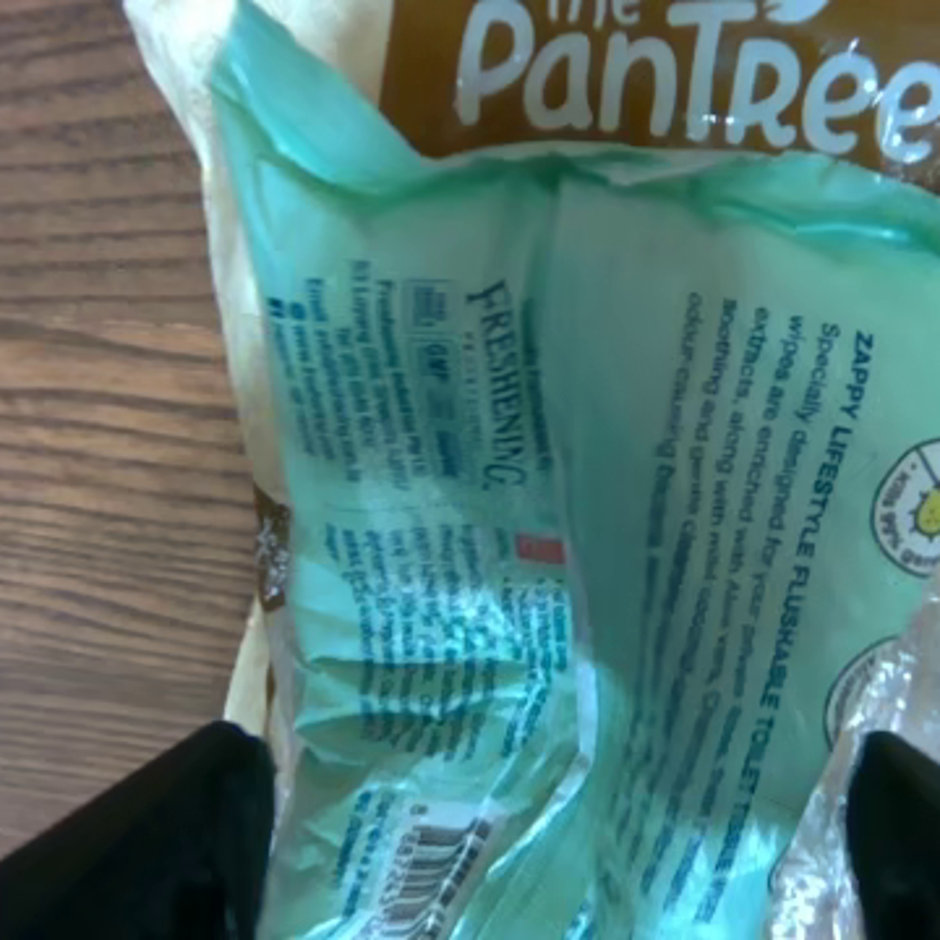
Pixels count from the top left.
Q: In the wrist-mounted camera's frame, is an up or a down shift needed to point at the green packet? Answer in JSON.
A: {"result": "up"}
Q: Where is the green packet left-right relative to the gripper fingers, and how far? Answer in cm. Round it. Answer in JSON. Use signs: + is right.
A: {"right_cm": 1}
